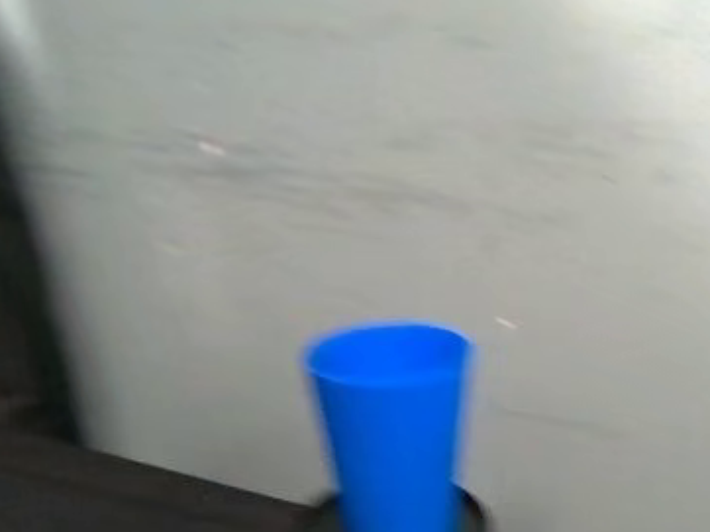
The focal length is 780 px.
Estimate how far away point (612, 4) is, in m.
0.558
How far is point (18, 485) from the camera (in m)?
0.545
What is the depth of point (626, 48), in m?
0.566
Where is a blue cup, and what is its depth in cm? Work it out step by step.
Location: (403, 519)
Opposite edges: (328, 442), (457, 442)
Span in the image = 457 - 328 = 129 px
Actual span ≈ 4.8 cm
Distance = focal length × actual span / span in the image = 780 × 4.8 / 129 = 29.0 cm
